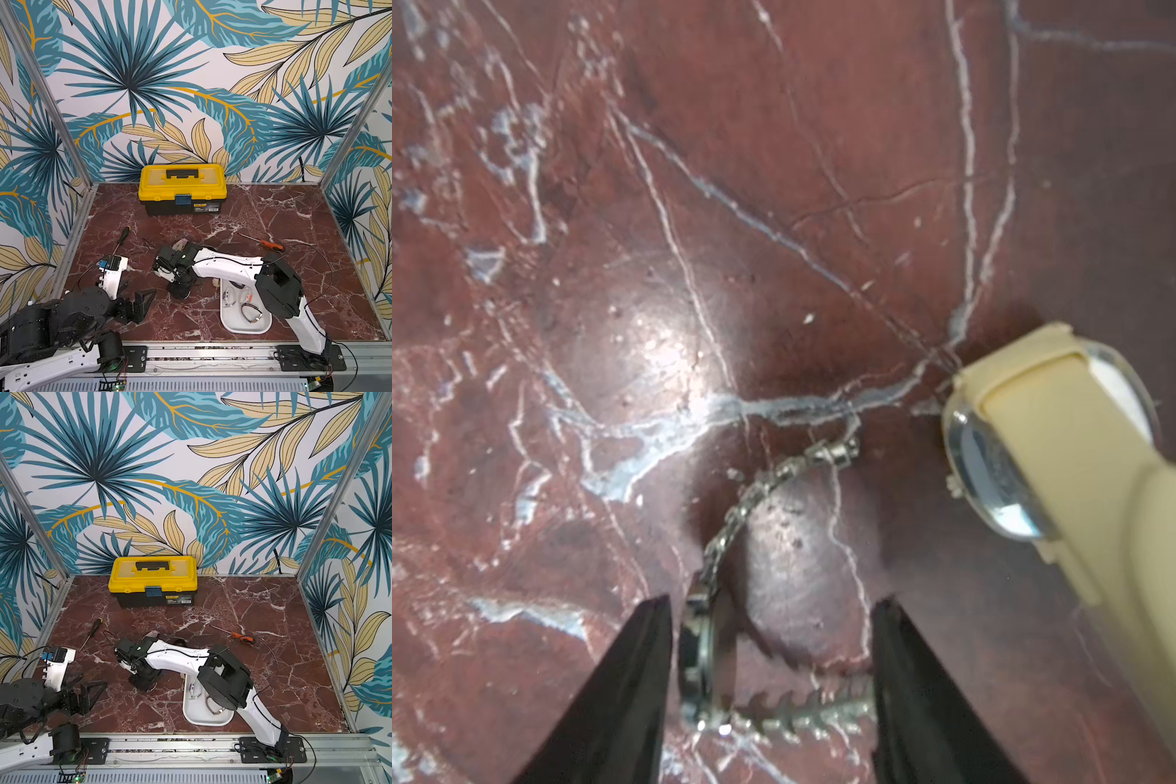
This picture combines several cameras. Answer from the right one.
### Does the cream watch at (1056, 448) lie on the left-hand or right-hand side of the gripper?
right

